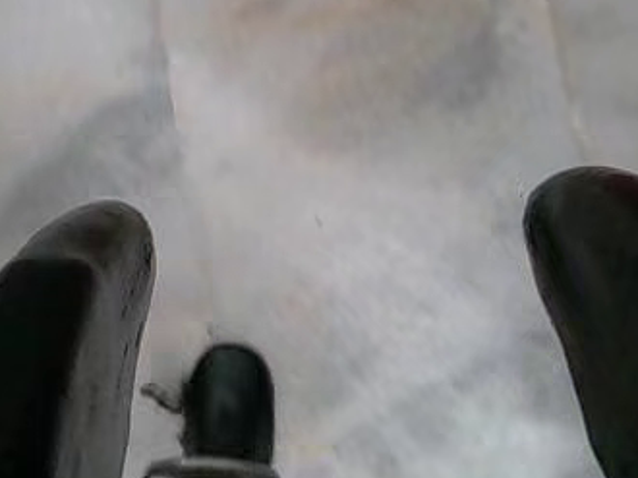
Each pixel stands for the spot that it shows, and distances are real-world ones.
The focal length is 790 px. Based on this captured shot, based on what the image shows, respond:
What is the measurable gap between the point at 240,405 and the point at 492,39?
34.6 centimetres

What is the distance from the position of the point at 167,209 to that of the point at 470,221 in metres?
0.238

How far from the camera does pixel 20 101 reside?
0.615 m

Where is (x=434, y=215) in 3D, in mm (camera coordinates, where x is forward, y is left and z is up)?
(617, -87, 18)

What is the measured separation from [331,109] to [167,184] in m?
0.146

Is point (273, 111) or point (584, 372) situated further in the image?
point (273, 111)

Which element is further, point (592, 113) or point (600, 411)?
point (592, 113)

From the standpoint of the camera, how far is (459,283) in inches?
24.12

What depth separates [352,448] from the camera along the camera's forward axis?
0.611m

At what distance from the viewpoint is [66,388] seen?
6.0 cm

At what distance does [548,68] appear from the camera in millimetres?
634

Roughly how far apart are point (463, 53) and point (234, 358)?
11.81 inches

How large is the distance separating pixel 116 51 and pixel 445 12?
267 millimetres

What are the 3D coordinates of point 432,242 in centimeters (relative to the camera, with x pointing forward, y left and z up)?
(61.5, -8.5, -0.3)

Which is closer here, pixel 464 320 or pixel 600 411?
pixel 600 411

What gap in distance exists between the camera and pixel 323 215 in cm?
61.5

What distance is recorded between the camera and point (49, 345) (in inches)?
2.45

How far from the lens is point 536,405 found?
0.609 meters

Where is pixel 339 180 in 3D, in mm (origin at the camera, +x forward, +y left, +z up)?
(620, -15, 46)

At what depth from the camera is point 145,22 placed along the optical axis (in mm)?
624

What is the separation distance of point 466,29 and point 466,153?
0.100m
